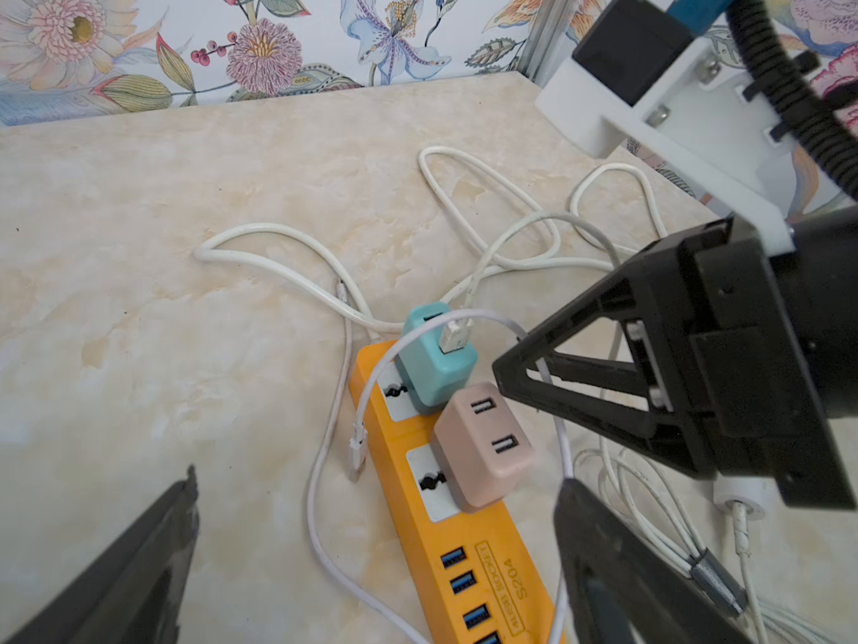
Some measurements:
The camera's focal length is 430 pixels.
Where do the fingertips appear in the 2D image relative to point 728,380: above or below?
below
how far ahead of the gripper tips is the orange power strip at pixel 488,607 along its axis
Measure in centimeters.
3.6 centimeters
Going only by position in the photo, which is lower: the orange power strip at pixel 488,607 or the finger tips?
the orange power strip at pixel 488,607
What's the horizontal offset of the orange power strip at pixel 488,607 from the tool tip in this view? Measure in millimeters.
46 millimeters right
